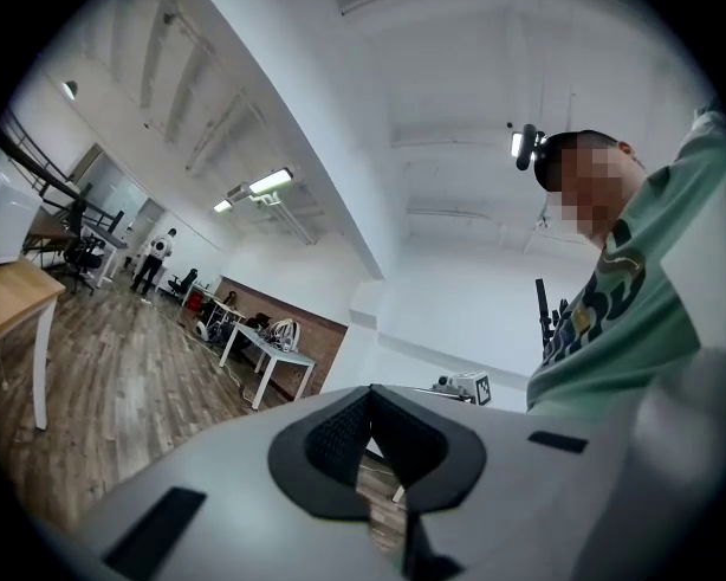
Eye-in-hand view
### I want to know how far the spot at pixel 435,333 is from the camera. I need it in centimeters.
201.3cm

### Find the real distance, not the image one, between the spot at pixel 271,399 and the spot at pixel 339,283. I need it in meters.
2.121m

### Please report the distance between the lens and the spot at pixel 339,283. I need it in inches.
120.3in

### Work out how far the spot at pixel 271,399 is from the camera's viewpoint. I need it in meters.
2.179m

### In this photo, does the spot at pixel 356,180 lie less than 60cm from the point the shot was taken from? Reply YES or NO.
NO

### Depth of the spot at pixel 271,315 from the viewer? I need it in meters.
3.400m

